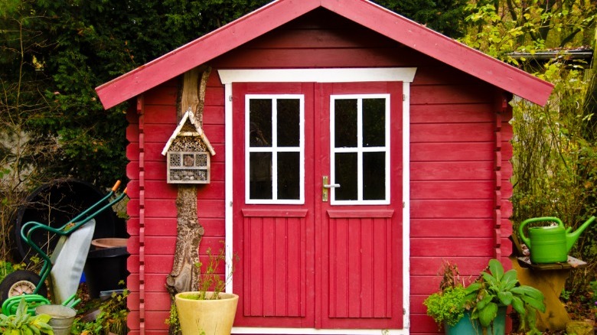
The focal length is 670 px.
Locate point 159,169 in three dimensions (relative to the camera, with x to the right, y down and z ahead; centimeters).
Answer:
(-126, 2, 608)

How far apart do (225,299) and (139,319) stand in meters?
1.02

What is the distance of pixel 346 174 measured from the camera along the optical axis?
6020 millimetres

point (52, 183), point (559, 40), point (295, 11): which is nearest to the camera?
point (295, 11)

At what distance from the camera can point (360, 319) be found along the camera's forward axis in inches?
238

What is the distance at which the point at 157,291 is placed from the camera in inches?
240

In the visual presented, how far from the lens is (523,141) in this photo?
813cm

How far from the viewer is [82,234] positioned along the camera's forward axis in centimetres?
670

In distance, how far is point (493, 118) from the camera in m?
5.96

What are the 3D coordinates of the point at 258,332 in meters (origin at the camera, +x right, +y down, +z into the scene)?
(-0.36, 1.49, 6.07)

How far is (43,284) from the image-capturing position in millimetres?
6836

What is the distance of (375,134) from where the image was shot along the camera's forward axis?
599 centimetres

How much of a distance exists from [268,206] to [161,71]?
1508 mm

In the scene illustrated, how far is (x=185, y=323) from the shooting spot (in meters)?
5.60

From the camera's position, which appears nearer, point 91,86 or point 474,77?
point 474,77

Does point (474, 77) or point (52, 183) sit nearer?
point (474, 77)

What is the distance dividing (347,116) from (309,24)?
901 millimetres

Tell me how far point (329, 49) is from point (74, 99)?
452cm

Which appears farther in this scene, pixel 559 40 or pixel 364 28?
pixel 559 40

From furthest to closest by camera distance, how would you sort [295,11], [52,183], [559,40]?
[559,40] → [52,183] → [295,11]

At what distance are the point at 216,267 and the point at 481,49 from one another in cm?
637

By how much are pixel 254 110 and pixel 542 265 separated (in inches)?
122

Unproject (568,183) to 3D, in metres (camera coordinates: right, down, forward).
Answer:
(3.10, 0.18, 7.74)
